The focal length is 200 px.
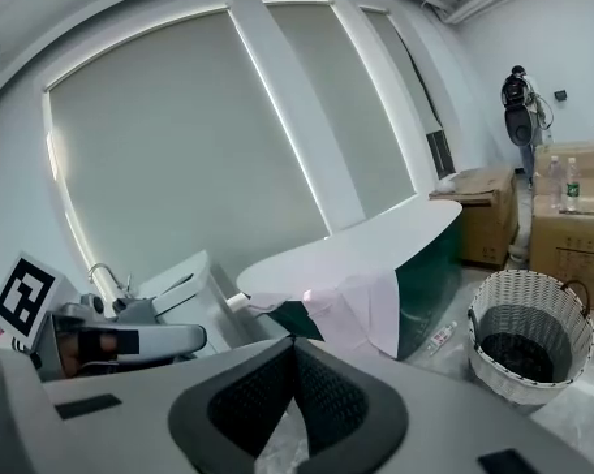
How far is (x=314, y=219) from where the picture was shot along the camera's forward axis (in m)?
1.41

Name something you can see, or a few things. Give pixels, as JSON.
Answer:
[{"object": "basket", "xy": [530, 336]}]

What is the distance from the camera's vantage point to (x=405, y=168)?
1.65 m

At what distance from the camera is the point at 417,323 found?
2.365 ft

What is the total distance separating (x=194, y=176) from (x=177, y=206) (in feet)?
0.69

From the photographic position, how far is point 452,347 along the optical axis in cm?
69.0

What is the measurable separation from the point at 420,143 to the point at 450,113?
88.3 cm

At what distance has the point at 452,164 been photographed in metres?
1.91

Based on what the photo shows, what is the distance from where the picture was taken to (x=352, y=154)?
143.2 cm

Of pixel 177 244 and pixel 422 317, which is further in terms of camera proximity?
pixel 177 244

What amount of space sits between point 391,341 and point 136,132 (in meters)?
1.67

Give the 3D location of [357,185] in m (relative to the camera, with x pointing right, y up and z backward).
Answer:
(0.467, 0.401, -1.470)

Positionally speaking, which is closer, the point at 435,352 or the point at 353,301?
the point at 353,301

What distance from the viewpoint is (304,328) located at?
56.9 cm

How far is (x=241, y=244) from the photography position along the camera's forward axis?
123.6 cm

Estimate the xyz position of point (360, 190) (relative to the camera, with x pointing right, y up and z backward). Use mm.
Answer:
(491, 363, -1483)

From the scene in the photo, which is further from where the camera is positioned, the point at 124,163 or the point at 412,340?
the point at 124,163

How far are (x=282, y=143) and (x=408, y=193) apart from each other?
48.06 inches
